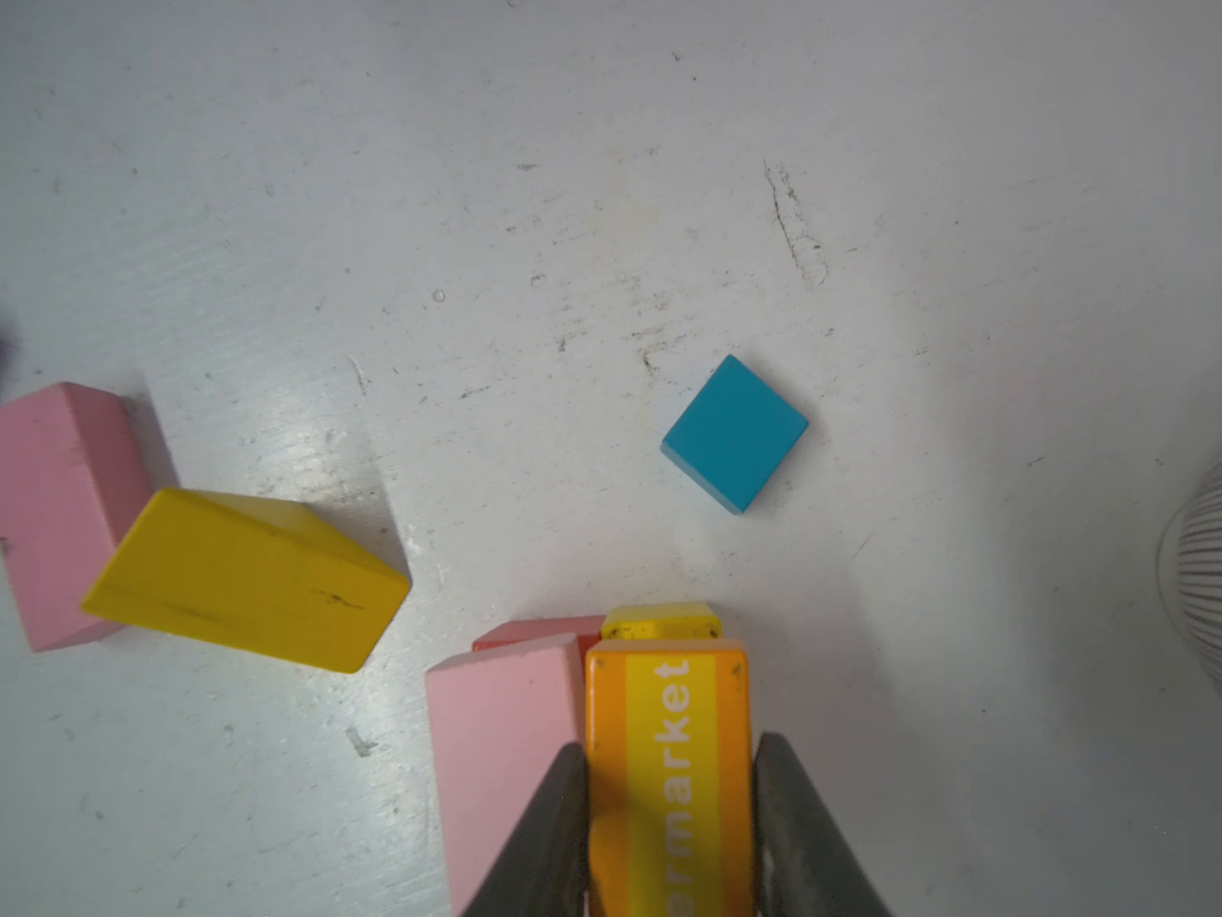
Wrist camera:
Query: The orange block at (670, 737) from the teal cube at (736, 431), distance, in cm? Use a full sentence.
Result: Going straight from the orange block at (670, 737) to the teal cube at (736, 431) covers 7.9 cm.
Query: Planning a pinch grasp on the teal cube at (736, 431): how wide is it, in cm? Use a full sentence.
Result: The true width of the teal cube at (736, 431) is 2.8 cm.
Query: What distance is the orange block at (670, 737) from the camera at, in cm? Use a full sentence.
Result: The orange block at (670, 737) lies at roughly 8.0 cm from the camera.
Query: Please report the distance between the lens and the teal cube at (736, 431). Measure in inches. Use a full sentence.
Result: The teal cube at (736, 431) lies at roughly 5.4 in from the camera.
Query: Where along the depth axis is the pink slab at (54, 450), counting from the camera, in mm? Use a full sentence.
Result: The pink slab at (54, 450) has a depth from the camera of 132 mm.
